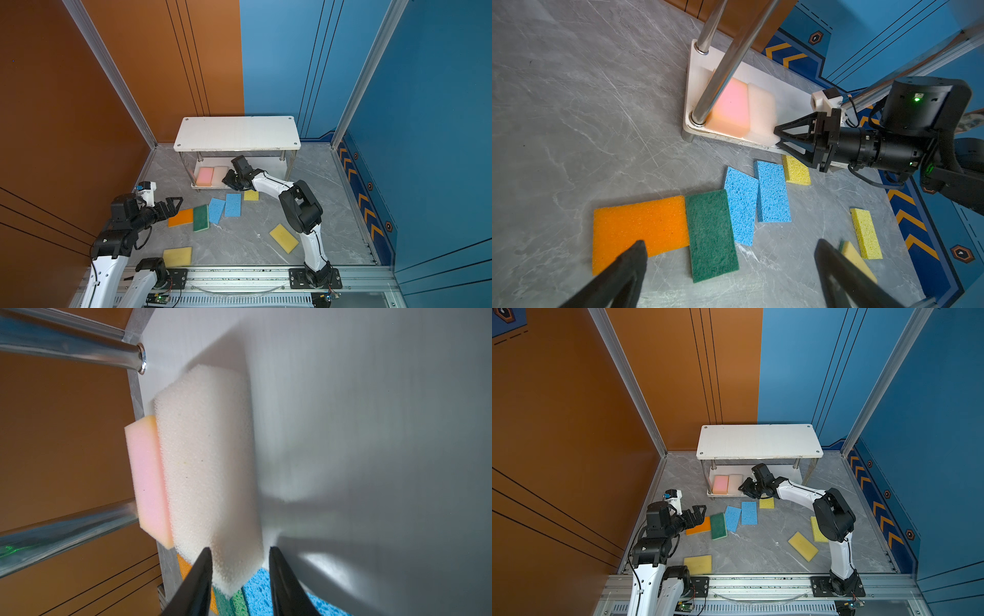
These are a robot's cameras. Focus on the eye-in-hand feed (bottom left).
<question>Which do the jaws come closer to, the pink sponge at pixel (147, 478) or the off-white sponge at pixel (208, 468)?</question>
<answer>the off-white sponge</answer>
